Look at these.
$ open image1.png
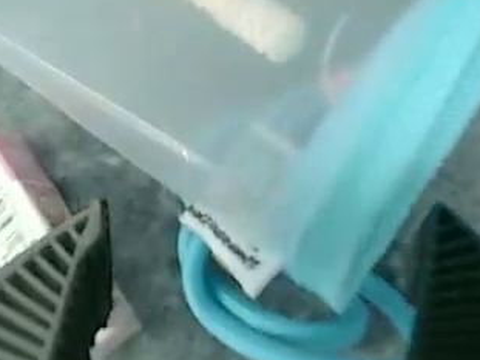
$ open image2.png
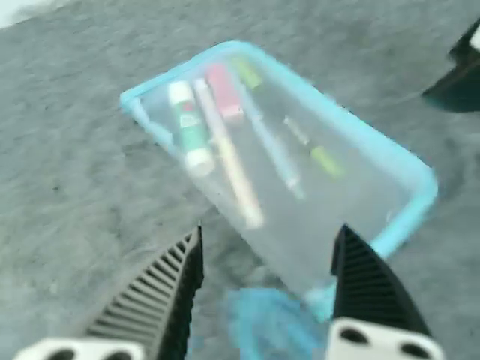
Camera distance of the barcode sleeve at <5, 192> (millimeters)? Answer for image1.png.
157mm
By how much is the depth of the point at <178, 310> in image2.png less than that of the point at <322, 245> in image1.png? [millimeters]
36mm
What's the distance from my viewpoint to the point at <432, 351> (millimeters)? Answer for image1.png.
92mm
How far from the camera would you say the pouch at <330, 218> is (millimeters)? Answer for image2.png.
197mm
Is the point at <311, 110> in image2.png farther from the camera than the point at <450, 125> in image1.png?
yes
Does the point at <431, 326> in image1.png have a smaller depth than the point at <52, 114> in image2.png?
yes
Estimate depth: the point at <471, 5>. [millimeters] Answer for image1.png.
132mm
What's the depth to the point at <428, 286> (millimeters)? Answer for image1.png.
107mm
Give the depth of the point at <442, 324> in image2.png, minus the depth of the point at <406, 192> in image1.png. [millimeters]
52mm
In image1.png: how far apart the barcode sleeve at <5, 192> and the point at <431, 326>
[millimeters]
100mm
